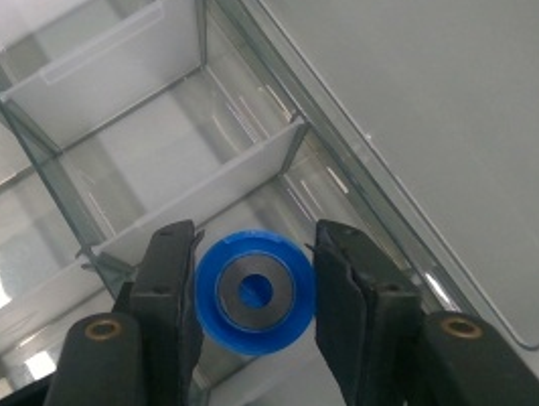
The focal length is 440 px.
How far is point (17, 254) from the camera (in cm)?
14.8
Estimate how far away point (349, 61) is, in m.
0.154
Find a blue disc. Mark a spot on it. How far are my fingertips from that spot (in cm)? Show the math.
Where the fingertips would meet: pixel (251, 255), depth ≈ 11.2 cm
Blue disc: pixel (254, 273), depth ≈ 9.3 cm
Ahead = object depth − fingertip depth = 9.3 − 11.2 = -1.9 cm
Right of the fingertips ≈ -0.1 cm
Down from the fingertips ≈ 0.3 cm
Straight-line distance = √(ahead² + right² + down²) = √((-1.9)² + (-0.1)² + 0.3²) = 1.9 cm
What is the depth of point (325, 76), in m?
0.153
